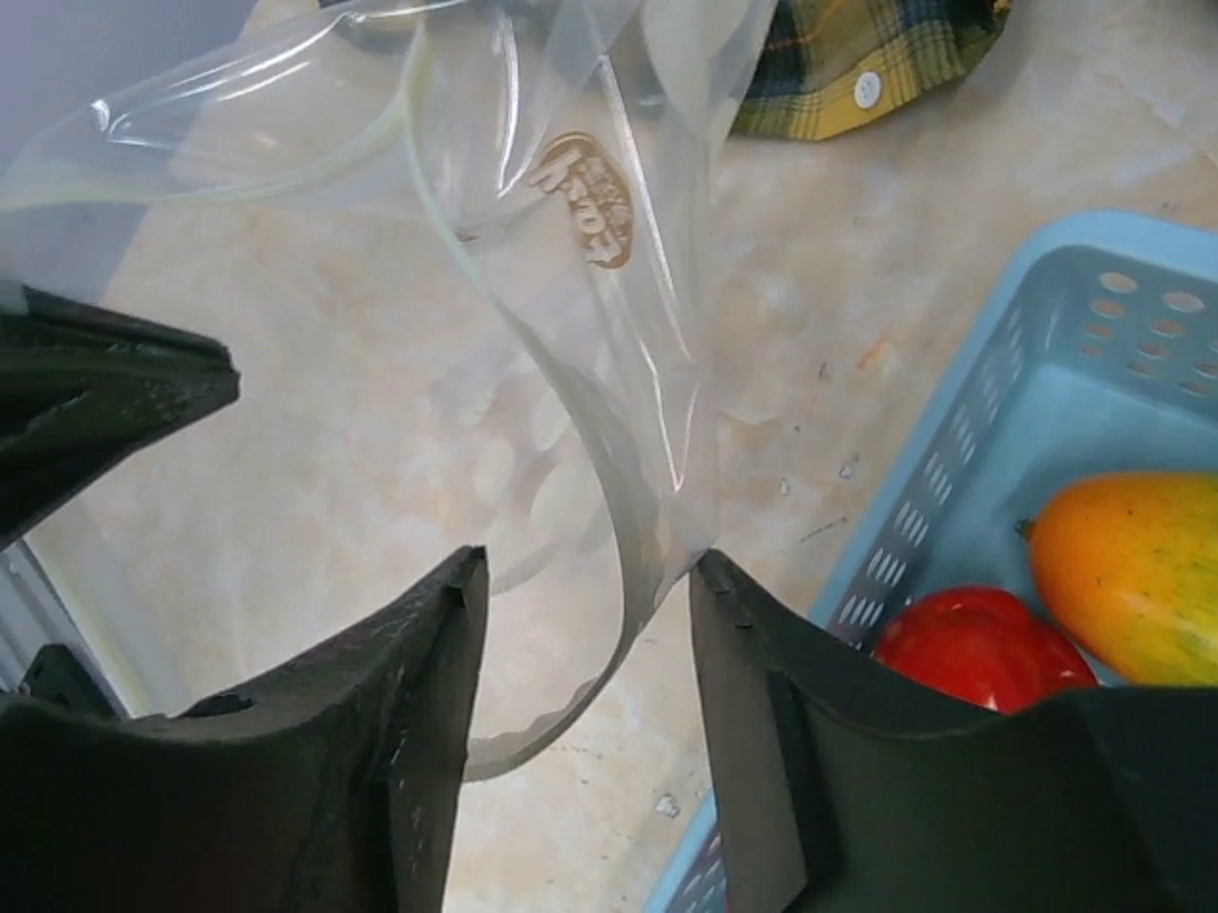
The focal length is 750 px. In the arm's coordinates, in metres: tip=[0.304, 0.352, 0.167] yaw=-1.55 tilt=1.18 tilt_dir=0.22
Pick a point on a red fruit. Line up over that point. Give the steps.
Red fruit: pixel (965, 641)
Where the gripper would land: (768, 611)
Error right in the image ≈ 0.067 m
Error up in the image ≈ -0.014 m
Image right, in the arm's axes = (cos(yaw), sin(yaw)) = (cos(-1.55), sin(-1.55)) = (0.021, -1.000)
Image up, in the arm's axes = (-sin(yaw), cos(yaw)) = (1.000, 0.021)
Move = error right * image right + error up * image up = 0.067 * (0.021, -1.000) + (-0.014) * (1.000, 0.021) = (-0.013, -0.067) m
Goal = tip + move = (0.304, 0.352) + (-0.013, -0.067) = (0.291, 0.285) m
Distance to move = sqrt((-0.013)^2 + (-0.067)^2) = 0.068 m
Lined up already (within 0.02 m)? 0.068 >= 0.02, so no
